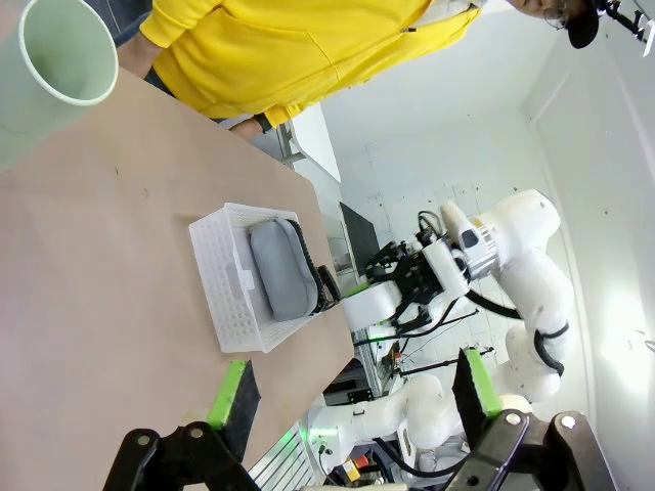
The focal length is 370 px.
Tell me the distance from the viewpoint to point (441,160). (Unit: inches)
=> 136.5
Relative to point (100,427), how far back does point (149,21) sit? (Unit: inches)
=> 7.9
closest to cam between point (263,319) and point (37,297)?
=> point (37,297)
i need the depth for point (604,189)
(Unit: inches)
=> 89.9
